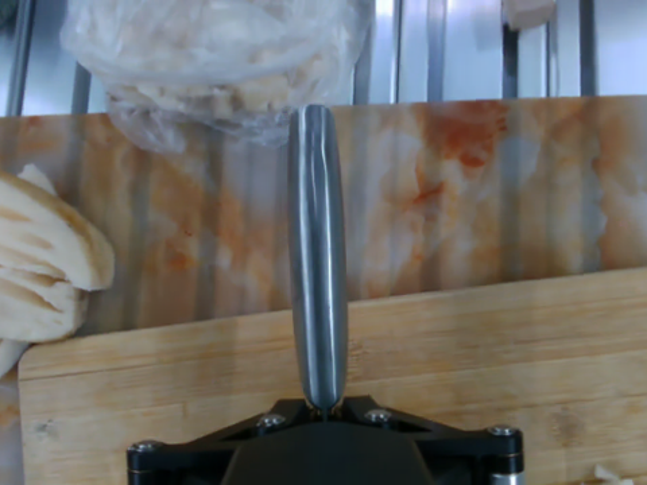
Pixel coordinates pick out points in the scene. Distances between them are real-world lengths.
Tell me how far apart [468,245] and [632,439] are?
11.8 centimetres

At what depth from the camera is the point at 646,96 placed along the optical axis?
0.320 metres

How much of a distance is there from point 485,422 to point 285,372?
99mm

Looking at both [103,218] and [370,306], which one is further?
[103,218]

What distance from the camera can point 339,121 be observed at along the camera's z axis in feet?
1.104

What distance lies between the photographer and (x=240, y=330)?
306mm

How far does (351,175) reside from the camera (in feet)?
1.087

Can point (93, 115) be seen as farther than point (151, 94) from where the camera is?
Yes

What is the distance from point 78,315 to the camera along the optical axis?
0.321 metres

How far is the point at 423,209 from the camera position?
1.063 ft

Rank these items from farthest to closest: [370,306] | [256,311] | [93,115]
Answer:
1. [93,115]
2. [256,311]
3. [370,306]

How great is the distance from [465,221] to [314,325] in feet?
0.598

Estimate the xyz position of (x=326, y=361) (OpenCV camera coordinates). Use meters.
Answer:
(0.001, 0.031, 0.158)

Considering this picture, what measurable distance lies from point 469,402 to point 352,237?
102mm

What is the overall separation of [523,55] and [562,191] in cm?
7.8

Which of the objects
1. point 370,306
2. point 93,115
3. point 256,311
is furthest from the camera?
point 93,115

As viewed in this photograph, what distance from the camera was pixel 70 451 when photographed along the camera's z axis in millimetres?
307

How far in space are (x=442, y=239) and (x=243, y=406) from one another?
13.3 cm

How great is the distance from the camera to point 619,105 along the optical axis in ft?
1.052

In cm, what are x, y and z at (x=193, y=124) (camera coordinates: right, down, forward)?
(-7.2, -6.5, 33.9)

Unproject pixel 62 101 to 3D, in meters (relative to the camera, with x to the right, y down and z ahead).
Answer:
(-0.152, -0.082, 0.359)

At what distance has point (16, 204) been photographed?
0.303 metres

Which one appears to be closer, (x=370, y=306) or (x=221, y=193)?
(x=370, y=306)
